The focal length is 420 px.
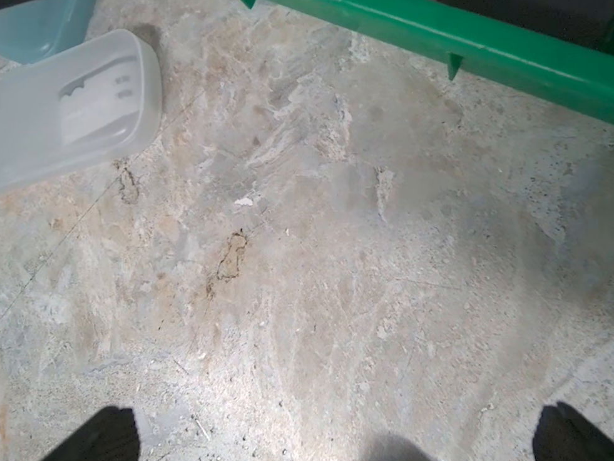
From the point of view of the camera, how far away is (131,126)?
10.17 inches

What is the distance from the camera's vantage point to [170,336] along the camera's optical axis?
0.250 meters

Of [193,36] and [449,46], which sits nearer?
[449,46]

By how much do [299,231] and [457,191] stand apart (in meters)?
0.082

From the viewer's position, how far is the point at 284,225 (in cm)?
22.8

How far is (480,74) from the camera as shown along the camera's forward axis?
191 millimetres

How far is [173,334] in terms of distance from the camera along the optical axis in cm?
25.0

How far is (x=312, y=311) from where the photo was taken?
0.722ft

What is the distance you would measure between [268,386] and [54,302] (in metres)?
0.157

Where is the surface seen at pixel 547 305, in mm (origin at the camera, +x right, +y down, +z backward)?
(104, 29, -181)

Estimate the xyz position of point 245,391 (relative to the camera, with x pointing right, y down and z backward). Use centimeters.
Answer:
(-3.1, 7.7, -23.1)

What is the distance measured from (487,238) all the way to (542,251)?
0.023m

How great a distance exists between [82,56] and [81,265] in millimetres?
126

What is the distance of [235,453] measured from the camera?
0.231 metres

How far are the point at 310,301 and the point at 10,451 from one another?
0.222 meters

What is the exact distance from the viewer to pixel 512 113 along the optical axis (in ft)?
0.620

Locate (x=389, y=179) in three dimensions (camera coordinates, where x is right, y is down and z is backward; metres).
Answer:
(0.042, -0.025, -0.209)

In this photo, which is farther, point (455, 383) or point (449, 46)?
point (455, 383)

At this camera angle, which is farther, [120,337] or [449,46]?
[120,337]

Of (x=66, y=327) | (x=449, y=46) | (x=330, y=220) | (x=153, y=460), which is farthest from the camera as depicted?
(x=66, y=327)

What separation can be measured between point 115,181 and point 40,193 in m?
0.065

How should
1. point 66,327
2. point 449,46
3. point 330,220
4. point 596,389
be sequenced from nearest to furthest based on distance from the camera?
point 449,46 → point 596,389 → point 330,220 → point 66,327

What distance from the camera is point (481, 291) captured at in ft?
0.626
